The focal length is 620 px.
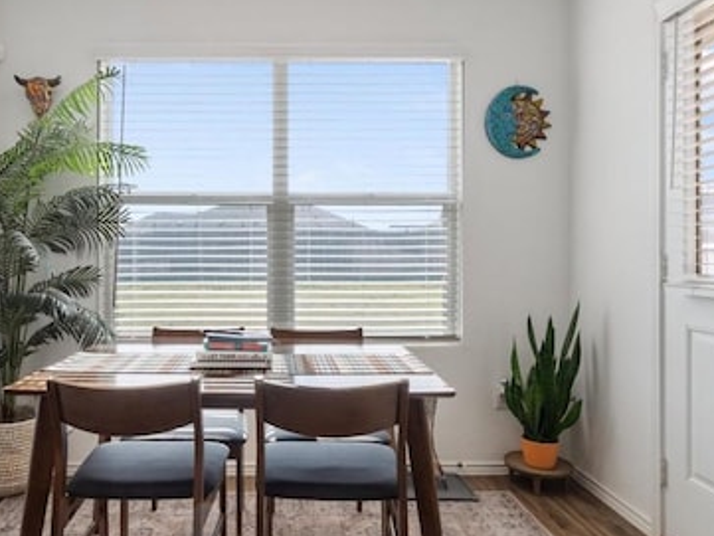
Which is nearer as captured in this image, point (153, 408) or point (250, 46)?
point (153, 408)

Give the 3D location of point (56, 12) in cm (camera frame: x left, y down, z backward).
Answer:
(165, -140, -315)

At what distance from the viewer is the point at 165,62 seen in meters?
3.29

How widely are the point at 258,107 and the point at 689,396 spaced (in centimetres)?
240

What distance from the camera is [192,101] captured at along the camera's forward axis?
3.33 metres

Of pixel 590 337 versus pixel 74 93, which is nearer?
pixel 74 93

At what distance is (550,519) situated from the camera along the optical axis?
118 inches

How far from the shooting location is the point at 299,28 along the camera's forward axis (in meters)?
3.34

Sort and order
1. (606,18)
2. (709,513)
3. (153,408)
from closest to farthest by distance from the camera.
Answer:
1. (153,408)
2. (709,513)
3. (606,18)

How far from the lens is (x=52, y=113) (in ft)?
9.46

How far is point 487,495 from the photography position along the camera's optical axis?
323 centimetres

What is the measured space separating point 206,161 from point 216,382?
5.97ft

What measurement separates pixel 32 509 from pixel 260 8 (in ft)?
8.79

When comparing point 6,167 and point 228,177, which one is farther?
point 228,177

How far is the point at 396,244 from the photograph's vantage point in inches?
139

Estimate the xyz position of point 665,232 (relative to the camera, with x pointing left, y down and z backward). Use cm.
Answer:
(-124, -15, -276)

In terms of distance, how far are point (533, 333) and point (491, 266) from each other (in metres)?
0.41

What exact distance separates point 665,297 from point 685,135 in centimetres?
66

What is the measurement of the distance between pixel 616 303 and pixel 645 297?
0.24 m

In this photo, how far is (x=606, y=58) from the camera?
3.17 metres

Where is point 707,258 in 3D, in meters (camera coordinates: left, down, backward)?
(-1.29, -0.04, -2.56)

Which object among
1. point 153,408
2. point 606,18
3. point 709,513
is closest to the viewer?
point 153,408

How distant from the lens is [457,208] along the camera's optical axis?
3.55 meters
